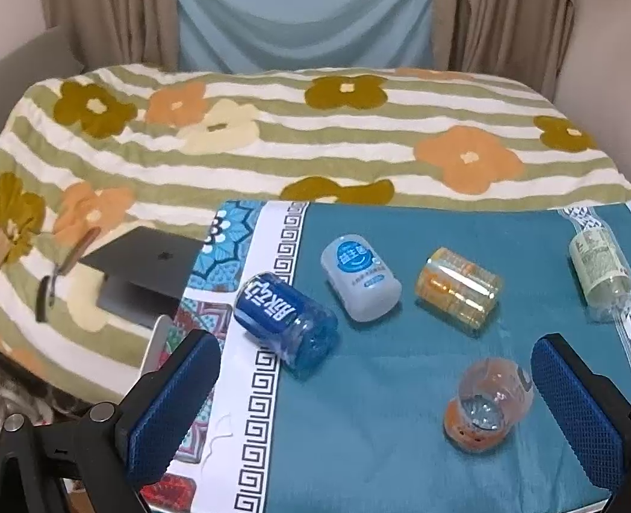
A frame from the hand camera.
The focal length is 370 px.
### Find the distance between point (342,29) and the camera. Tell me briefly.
The camera is 136.0 centimetres from point (342,29).

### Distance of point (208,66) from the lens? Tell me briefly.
Around 148.6 centimetres.

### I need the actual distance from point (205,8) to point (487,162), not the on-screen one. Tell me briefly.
Roughly 130.4 centimetres in a straight line.

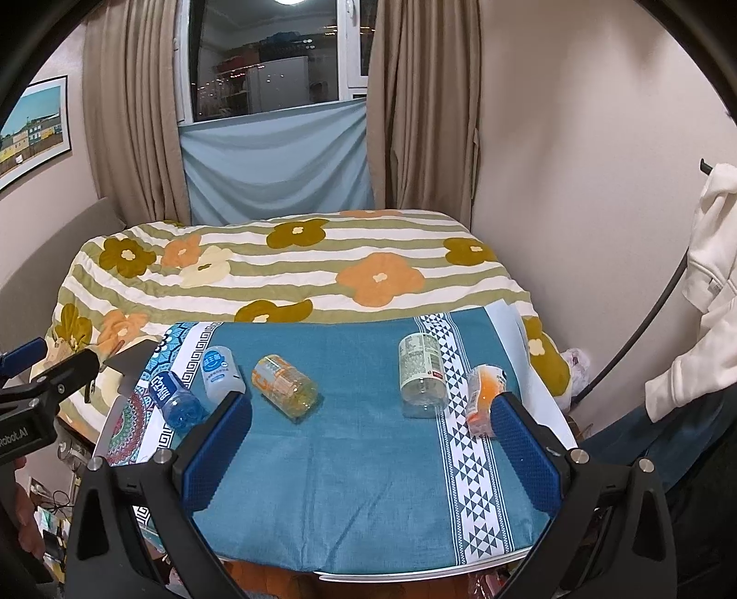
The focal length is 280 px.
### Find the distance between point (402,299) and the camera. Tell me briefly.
The camera is 85.2 centimetres from point (402,299).

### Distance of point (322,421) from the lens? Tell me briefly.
Around 36.3 centimetres.

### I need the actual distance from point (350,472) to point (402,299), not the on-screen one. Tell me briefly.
Roughly 60.8 centimetres in a straight line.

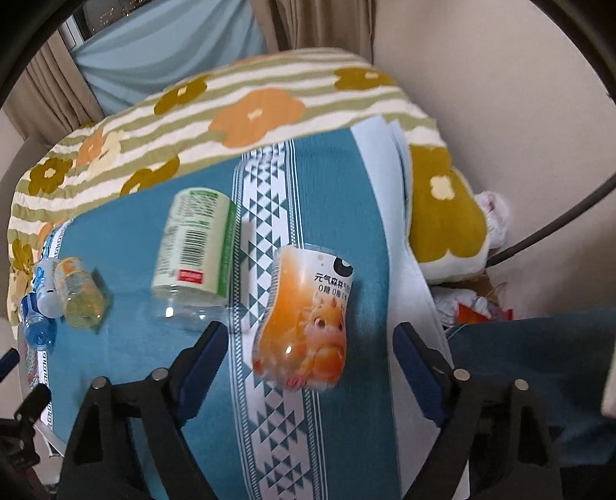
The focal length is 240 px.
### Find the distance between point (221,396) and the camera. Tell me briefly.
The camera is 16.5 centimetres from point (221,396).

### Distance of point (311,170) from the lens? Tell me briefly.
Around 24.0 centimetres.

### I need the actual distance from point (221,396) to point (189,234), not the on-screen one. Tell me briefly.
Roughly 13.4 centimetres in a straight line.

